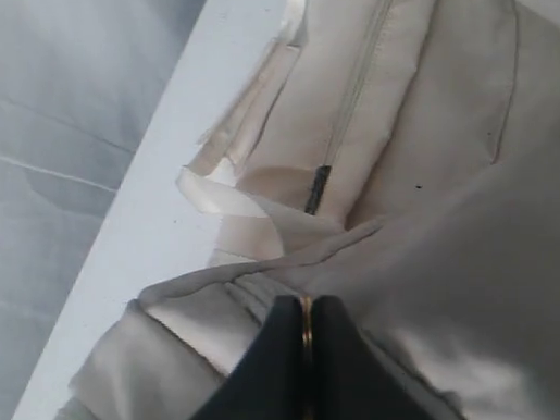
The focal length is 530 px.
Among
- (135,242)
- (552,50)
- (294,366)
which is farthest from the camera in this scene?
(135,242)

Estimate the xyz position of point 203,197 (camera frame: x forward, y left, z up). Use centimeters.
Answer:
(36.5, 5.2, 0.9)

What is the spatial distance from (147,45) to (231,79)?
176 mm

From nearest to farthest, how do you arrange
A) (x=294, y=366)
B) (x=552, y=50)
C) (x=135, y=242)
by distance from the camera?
(x=294, y=366) → (x=552, y=50) → (x=135, y=242)

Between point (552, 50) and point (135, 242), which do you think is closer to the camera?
point (552, 50)

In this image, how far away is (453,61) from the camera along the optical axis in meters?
0.32

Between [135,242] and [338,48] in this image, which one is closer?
[338,48]

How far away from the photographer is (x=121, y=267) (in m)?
0.52

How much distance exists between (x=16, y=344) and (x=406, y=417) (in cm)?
64.4

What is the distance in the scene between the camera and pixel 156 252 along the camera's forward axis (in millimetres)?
486

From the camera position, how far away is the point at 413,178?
308 mm

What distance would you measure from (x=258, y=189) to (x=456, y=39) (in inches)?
6.13

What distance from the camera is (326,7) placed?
0.38m

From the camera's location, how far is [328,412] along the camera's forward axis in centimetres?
7.4

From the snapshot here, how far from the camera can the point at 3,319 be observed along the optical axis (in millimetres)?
602

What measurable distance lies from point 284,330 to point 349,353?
0.01 m

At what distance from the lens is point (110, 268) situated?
0.53 meters

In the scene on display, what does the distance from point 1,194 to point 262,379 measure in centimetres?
55.5

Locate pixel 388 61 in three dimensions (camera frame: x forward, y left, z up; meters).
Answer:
(0.335, -0.069, 0.094)

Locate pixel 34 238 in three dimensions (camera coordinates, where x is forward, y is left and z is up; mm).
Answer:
(598, 267, -31)

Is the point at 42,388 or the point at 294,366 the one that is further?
the point at 42,388

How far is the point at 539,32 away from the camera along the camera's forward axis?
283mm

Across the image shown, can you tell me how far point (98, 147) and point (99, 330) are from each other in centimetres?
21.6
